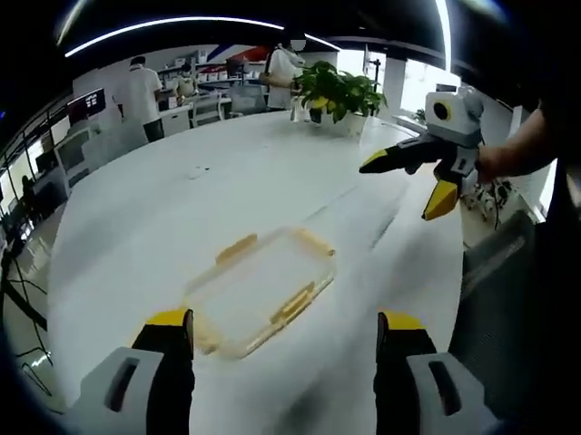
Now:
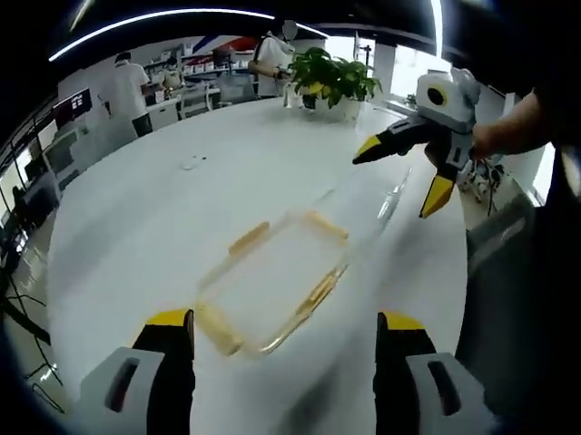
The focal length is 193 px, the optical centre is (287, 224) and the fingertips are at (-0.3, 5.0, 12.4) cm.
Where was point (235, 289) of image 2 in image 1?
[219, 295]
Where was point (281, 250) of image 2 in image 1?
[267, 262]
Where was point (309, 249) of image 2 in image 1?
[293, 263]
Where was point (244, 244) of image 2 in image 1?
[231, 253]
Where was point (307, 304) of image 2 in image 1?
[281, 314]
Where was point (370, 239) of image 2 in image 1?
[357, 257]
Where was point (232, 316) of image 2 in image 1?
[215, 319]
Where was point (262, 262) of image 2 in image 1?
[247, 272]
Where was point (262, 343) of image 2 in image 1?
[238, 347]
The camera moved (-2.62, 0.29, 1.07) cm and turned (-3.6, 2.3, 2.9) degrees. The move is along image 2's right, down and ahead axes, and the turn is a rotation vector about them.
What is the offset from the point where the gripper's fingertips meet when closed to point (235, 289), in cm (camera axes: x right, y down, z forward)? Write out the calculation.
Same point in image 1: (219, 295)
Lens distortion: too large to triangulate
Depth ≈ 19.5 cm
Right of the camera ≈ -5.6 cm
Down from the camera ≈ 7.0 cm
From the fingertips = (right, down, depth) - fingertips = (-5.6, 7.0, 19.5) - (-0.3, 5.0, 12.4) = (-5.3, 2.0, 7.1) cm
Is that point where the fingertips would close? no
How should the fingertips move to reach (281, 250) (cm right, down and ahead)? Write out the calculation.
Same point in image 1: (267, 262)
Lens distortion: small
Corrected for the turn = (267, 262) rotated by (3.6, -2.3, -2.9) degrees = (261, 251)
Parallax in x = 261 - 281 = -20 px
Pixels from centre = 261 - 287 = -26 px
Depth = (focal length × move right - pixels from centre × move ahead) / parallax = (193 × (-2.62) - (-26) × 1.07) / (-20) = (-505.66 - (-27.82)) / (-20) = -477.84 / (-20) = 23.9 cm
Right of the camera = (x - centre x) × depth / focal length = (281 - 287) × 23.9 / 193 = -0.7 cm
Down from the camera = (y - centre y) × depth / focal length = (250 - 224) × 23.9 / 193 = 3.2 cm
From the fingertips = (right, down, depth) - fingertips = (-0.7, 3.2, 23.9) - (-0.3, 5.0, 12.4) = (-0.4, -1.8, 11.5) cm
Is that point where the fingertips would close? no
